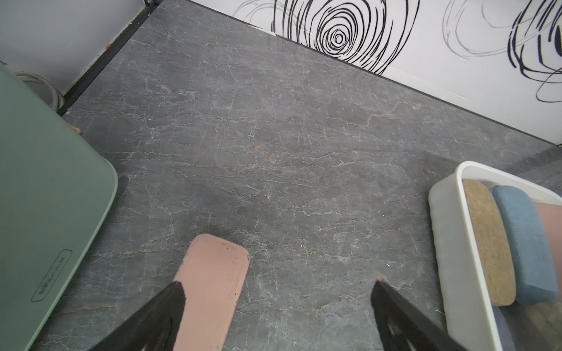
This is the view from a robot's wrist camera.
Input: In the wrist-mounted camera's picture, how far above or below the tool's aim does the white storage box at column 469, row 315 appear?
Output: 152 millimeters down in the wrist view.
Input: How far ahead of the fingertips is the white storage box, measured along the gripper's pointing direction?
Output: Roughly 75 millimeters ahead of the tips.
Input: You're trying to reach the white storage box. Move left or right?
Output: Right!
